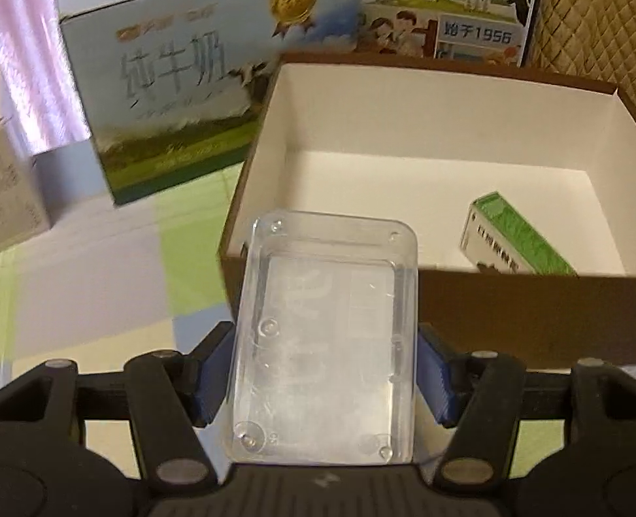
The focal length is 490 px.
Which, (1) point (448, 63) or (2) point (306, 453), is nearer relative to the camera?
(2) point (306, 453)

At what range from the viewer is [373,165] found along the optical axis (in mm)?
488

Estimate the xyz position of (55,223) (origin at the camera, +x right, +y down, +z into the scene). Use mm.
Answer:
(-263, -31, 438)

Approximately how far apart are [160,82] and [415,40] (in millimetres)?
280

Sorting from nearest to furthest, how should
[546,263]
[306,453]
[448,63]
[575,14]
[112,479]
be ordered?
[112,479] → [306,453] → [546,263] → [448,63] → [575,14]

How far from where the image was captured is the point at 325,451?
0.126 meters

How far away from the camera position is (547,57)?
2.008 ft

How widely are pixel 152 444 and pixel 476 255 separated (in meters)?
0.360

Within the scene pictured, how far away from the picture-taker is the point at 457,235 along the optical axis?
16.91 inches

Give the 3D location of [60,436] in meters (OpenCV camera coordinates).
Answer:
(-0.043, 0.030, 0.070)

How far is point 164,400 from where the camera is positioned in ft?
0.277

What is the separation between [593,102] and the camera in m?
0.413

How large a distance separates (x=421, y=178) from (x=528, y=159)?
124 millimetres

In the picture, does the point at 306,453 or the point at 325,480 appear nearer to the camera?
the point at 325,480

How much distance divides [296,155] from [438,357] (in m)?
0.401

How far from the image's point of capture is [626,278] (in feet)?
0.810

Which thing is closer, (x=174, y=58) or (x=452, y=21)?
(x=174, y=58)

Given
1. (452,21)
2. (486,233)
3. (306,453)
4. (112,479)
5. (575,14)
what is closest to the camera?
(112,479)

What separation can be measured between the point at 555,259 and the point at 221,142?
32.2 cm

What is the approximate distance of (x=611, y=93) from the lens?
0.401 meters

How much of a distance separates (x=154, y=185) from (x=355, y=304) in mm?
366

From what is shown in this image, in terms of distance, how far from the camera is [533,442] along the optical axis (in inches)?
11.97

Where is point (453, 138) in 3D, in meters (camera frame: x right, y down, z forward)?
(0.137, -0.120, 0.471)
